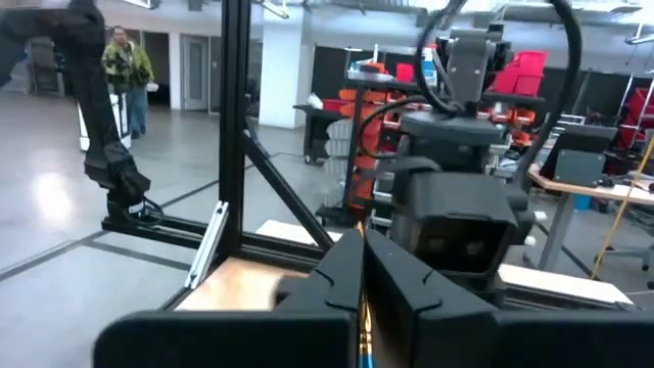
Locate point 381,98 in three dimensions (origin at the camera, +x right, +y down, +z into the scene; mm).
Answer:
(382, -626, 2366)

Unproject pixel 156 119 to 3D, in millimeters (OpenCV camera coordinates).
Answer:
(-2762, -1081, 5302)

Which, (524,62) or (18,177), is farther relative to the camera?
(18,177)

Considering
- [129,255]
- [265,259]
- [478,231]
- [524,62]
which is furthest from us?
[129,255]

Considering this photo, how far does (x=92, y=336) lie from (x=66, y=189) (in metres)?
2.203

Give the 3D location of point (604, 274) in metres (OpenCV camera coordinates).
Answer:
(2.087, 0.667, 2.474)

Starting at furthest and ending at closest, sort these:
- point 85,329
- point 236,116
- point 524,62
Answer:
point 524,62 > point 85,329 > point 236,116

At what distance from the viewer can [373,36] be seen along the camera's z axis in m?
4.667

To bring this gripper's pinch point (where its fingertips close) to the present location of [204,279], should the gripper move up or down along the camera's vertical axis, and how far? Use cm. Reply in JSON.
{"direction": "down", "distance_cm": 13.5}

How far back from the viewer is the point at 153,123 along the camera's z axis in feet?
16.957

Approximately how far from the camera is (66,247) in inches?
84.31

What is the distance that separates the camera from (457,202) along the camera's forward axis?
0.163 metres

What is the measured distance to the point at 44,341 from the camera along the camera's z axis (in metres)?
1.422

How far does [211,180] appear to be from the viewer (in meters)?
3.532

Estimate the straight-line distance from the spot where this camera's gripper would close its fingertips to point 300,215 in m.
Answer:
0.460

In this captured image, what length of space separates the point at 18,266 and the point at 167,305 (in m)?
2.138

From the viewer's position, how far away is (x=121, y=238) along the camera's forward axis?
2330mm

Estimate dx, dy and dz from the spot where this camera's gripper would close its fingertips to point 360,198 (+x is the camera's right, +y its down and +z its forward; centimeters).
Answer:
(23.1, 7.7, 239.6)

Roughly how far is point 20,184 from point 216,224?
3644mm

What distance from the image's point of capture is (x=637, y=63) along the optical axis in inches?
154.38

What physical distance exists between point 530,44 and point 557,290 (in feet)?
15.622

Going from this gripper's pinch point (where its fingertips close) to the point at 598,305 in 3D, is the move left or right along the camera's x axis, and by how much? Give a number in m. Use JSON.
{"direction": "right", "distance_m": 0.441}

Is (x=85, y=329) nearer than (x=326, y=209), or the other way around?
(x=85, y=329)

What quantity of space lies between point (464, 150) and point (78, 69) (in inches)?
24.37

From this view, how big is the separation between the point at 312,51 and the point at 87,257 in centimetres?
391.8

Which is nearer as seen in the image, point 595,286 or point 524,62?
point 595,286

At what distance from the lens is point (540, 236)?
2.939 metres
